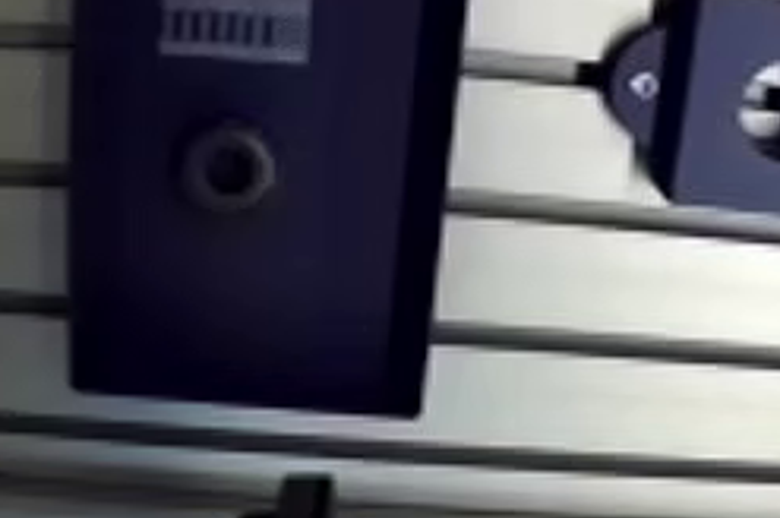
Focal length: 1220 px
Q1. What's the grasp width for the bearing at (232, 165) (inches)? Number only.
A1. 1.3

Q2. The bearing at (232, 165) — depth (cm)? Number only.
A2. 40.8

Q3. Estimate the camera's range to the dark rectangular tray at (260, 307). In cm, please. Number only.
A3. 43.1

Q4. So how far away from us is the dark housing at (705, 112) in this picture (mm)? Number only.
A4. 390

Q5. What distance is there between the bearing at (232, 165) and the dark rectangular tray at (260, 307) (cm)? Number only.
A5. 5.3

